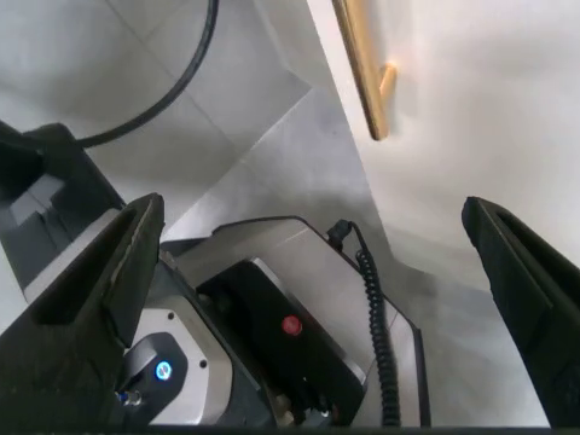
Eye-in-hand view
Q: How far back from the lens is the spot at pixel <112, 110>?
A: Its depth is about 69.5 cm.
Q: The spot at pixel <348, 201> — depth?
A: Estimated at 88.1 cm.
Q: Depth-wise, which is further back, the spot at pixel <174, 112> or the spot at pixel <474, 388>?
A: The spot at pixel <174, 112> is deeper.
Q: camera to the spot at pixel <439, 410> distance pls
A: About 68.7 cm.
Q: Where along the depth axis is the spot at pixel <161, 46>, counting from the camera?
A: That's 66.6 cm.
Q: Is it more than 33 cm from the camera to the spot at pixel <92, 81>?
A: Yes.
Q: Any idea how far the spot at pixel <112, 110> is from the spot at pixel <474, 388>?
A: Just about 79.4 cm.
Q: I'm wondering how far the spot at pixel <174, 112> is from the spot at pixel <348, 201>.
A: Roughly 41.0 cm in a straight line.
